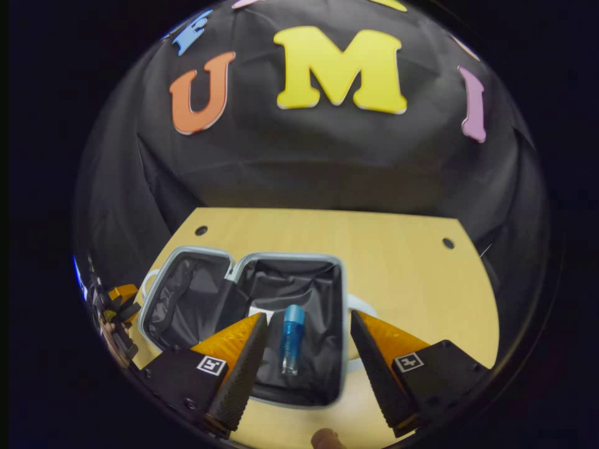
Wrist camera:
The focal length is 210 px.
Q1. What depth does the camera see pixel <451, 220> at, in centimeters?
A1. 56.8 centimeters.

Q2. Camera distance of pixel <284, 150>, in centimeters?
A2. 57.7 centimeters.

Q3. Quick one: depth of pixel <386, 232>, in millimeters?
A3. 549 millimeters.

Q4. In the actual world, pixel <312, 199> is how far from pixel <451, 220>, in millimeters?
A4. 543 millimeters.

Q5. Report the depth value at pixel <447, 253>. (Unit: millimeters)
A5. 447 millimeters.

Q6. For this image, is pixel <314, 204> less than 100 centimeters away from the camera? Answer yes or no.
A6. Yes.

